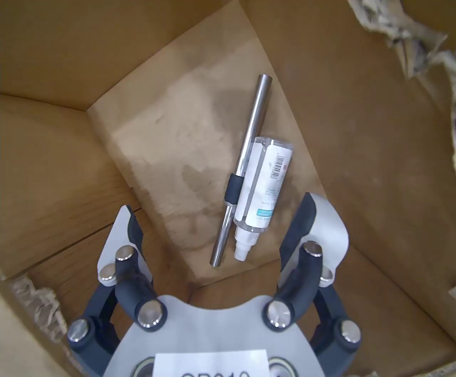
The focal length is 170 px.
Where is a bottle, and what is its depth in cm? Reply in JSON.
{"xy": [271, 155], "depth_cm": 16.1}
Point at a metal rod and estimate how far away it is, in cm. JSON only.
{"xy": [260, 102], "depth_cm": 17.6}
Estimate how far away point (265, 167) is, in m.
0.165
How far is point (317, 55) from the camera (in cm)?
9.7
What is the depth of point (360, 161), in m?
0.106
